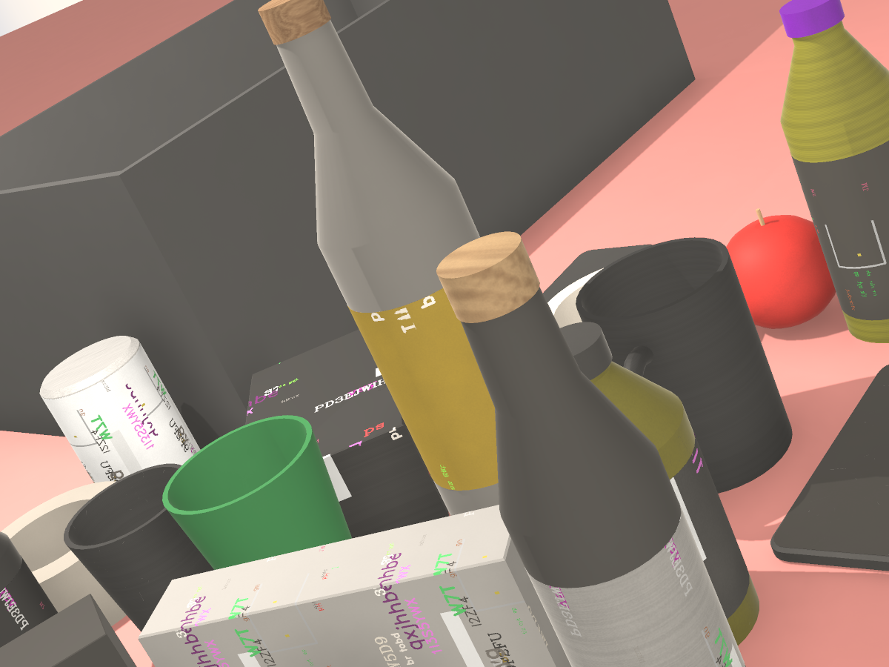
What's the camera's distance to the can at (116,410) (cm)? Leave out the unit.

90.2

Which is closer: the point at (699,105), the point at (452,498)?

point at (452,498)

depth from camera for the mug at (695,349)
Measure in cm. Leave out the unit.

65.8

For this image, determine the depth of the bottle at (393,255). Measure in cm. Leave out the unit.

65.4

